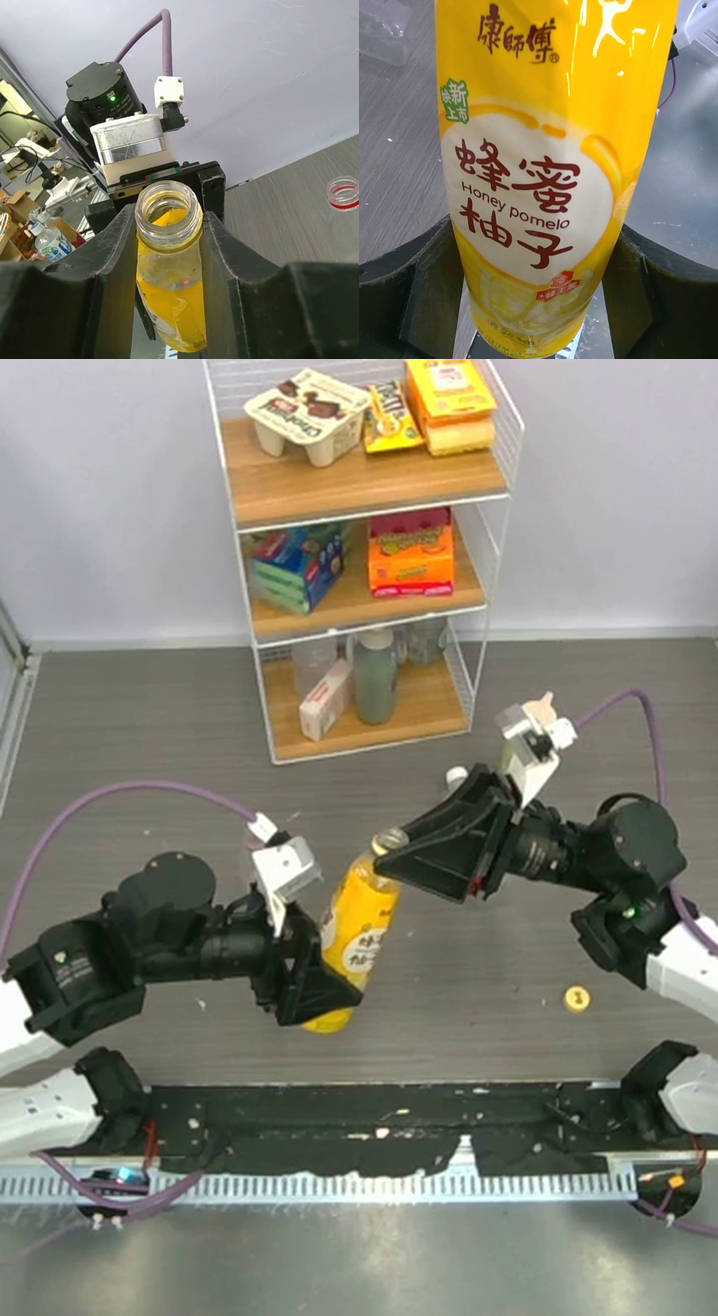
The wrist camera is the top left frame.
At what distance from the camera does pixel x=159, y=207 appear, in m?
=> About 0.147 m.
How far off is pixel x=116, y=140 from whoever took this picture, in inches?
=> Somewhere near 7.2 in.
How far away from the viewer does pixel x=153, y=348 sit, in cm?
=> Roughly 51.6 cm from the viewpoint.
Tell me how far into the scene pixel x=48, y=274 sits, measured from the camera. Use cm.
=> 4.1 cm.
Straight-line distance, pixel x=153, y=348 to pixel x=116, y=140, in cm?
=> Best guess: 46.5 cm.
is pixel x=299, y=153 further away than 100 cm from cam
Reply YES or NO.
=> NO.
